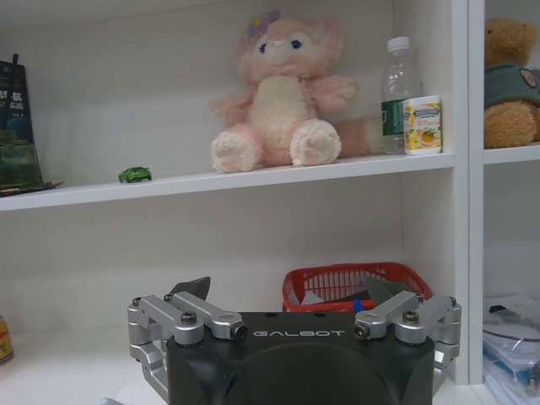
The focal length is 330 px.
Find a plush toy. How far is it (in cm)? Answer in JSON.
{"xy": [512, 86], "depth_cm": 51.4}
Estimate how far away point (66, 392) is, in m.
0.567
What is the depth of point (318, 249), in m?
0.711
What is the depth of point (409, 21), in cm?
54.3
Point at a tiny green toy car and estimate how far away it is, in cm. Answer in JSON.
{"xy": [133, 175], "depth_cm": 53.9}
